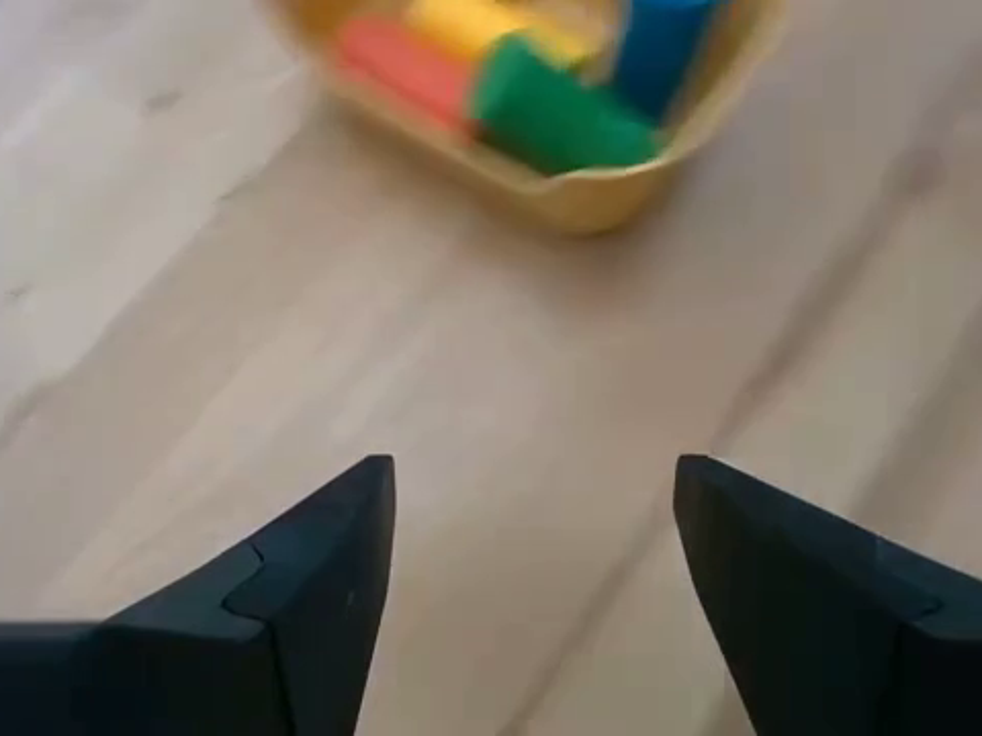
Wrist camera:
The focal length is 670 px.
In this wrist-cam shot, is the yellow bin near (596, 189) right of the fingers? (Y/N) Y
What's the distance to the yellow bin near (596, 189) from the camera position? approximately 185 mm
